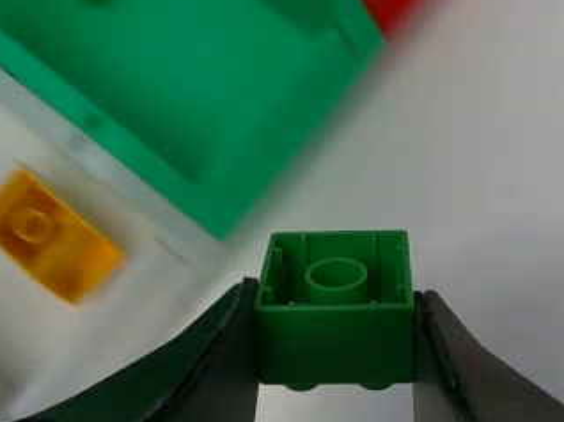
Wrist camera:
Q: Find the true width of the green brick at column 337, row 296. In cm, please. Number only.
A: 3.0
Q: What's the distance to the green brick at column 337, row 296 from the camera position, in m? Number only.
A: 0.140
